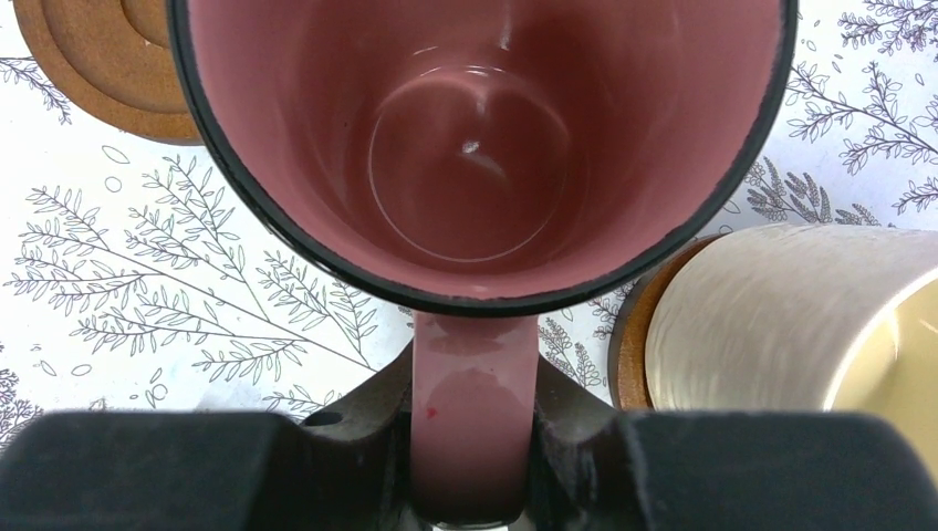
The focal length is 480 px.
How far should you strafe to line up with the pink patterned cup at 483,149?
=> right 0.4 centimetres
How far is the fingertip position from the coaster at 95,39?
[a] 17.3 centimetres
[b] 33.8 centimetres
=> [a] 17.3 centimetres
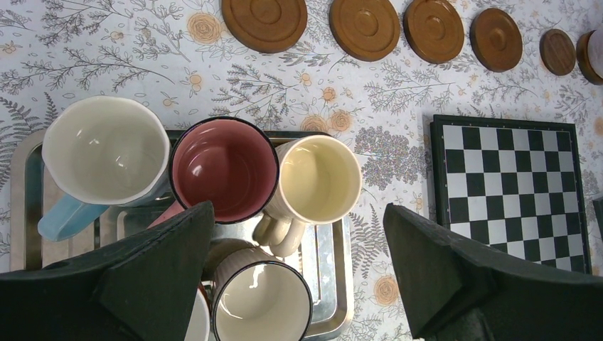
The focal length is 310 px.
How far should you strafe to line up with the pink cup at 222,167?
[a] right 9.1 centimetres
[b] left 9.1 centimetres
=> [b] left 9.1 centimetres
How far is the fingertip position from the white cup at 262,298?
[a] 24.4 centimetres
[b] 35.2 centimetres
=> [a] 24.4 centimetres
